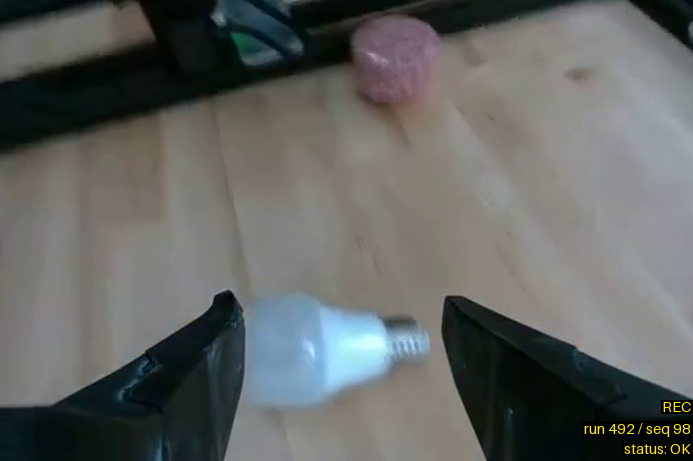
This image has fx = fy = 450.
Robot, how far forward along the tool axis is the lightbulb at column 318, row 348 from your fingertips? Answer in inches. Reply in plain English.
About 2.9 inches.
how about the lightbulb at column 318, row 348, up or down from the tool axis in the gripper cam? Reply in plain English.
Down, as the camera sees it.
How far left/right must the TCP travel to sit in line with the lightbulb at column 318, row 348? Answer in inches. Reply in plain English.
Probably 0.2 inches to the left.
